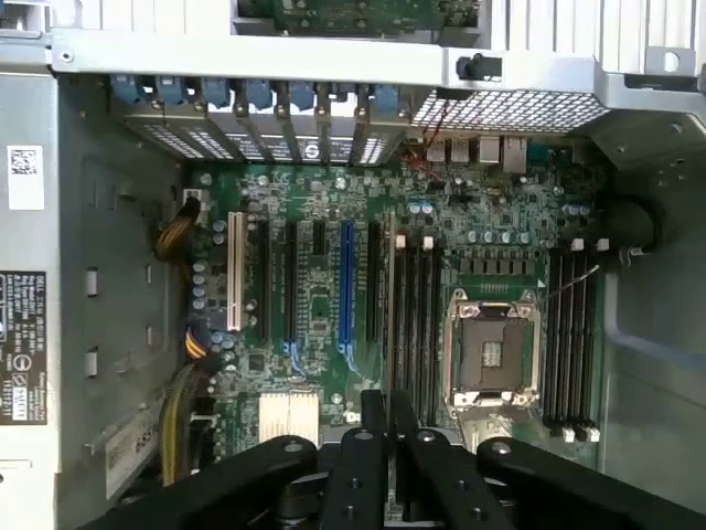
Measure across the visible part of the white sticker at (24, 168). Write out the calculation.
Real span ≈ 2.5 cm
Edge pixels: (24, 145), (26, 208)
Span in the image = √((26 - 24)² + (208 - 145)²) = 63 px
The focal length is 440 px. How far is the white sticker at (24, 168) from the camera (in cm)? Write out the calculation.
Distance from the camera = focal length × real span / span in the image = 440 × 2.5 / 63 = 17.5 cm
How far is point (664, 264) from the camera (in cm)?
28.7
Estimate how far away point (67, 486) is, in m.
0.187
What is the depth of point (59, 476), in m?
0.181
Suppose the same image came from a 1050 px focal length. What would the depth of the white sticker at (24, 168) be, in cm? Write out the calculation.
Distance from the camera = focal length × real span / span in the image = 1050 × 2.5 / 63 = 41.7 cm
